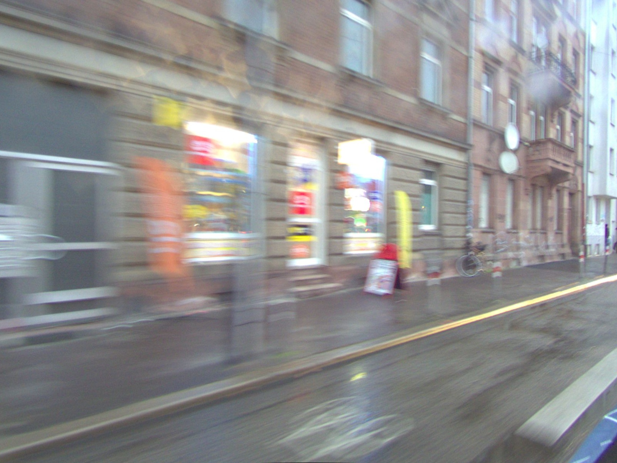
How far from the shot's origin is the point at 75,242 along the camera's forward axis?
5.55 m

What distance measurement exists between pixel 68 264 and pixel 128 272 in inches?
30.8

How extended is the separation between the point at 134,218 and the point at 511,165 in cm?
1302

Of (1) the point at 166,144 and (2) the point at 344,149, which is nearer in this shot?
(1) the point at 166,144

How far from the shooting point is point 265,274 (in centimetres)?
734

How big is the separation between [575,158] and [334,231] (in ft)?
55.1

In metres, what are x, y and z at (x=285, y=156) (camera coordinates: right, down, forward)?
(-0.45, -1.43, 7.61)

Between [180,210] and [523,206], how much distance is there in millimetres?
13982

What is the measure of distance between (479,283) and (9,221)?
9918mm

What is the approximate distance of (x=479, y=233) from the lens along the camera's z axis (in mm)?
12940

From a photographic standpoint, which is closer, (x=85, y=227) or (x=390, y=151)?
(x=85, y=227)

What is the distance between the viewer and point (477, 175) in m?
12.8

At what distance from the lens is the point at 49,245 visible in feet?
17.6

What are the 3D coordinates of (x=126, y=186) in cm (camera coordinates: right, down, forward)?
(-274, -65, 576)

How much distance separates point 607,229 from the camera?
2314 cm

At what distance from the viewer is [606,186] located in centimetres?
2139

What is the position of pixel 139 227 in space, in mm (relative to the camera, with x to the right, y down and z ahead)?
(-2583, -67, 5876)

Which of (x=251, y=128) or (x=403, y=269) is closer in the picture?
(x=251, y=128)

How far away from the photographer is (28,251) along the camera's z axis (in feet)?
17.0

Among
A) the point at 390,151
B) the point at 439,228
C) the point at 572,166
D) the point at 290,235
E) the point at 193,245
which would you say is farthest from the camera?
the point at 572,166

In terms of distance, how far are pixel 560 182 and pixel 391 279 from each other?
1441cm

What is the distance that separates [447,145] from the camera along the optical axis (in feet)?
38.0

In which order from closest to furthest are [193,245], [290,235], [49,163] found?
[49,163]
[193,245]
[290,235]
